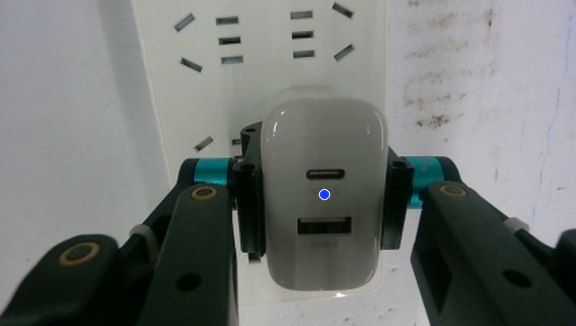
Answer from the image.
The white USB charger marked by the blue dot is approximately 3.1 centimetres in width.
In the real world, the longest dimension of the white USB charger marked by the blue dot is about 5.4 centimetres.
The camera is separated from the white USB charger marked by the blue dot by 7.7 centimetres.
